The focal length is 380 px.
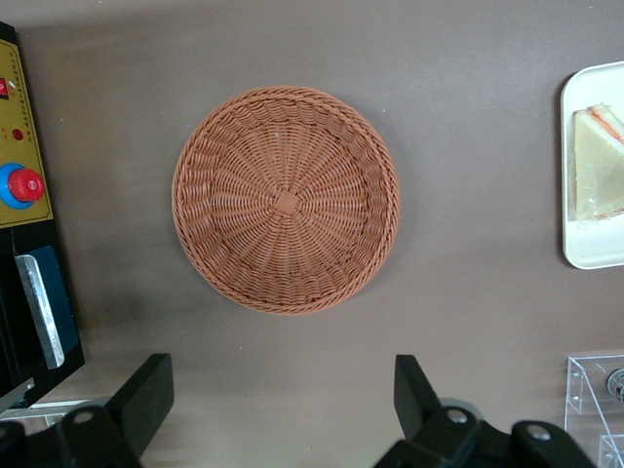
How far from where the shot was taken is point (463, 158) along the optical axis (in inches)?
19.90

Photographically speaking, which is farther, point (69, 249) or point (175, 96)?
point (69, 249)

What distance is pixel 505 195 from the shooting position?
0.514 meters

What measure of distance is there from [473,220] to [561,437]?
0.465 metres

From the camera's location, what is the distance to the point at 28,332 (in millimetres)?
475

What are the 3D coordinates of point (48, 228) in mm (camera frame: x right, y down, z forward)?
(-374, -15, 527)

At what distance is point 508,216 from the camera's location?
52.0 centimetres

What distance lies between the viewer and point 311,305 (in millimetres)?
506

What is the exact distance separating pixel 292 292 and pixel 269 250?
0.220 ft

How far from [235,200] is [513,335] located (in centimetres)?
45.2

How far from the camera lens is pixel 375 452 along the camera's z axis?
0.622 meters

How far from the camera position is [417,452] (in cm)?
8.4

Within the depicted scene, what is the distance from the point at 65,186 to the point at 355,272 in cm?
43.4

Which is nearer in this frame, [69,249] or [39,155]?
[39,155]

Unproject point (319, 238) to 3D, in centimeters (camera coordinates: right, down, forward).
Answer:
(0.6, -0.1, 52.9)

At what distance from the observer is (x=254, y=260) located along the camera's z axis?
0.543m

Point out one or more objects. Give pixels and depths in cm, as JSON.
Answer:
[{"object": "cream tray", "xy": [585, 248], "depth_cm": 51.7}, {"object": "sandwich", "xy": [596, 166], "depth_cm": 48.6}, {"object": "reddish-brown wicker basket", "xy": [285, 200], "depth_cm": 51.8}]
